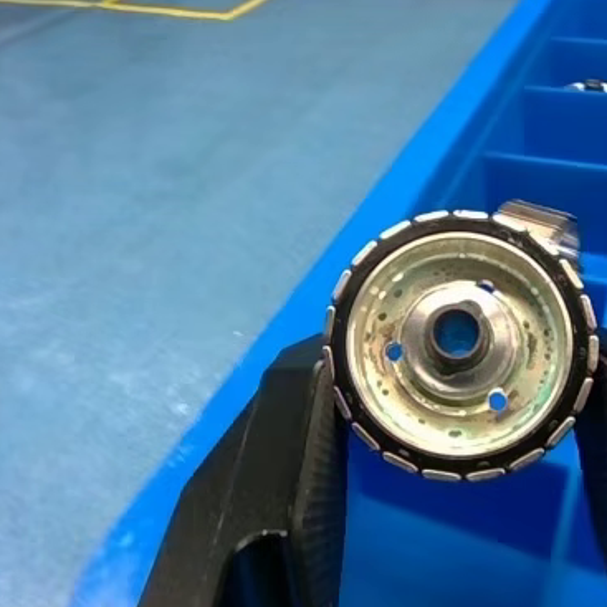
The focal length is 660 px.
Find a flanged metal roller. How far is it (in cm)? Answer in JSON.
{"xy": [460, 354], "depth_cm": 9.0}
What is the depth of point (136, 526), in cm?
10.0
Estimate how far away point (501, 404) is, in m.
0.090
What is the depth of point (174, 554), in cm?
6.2
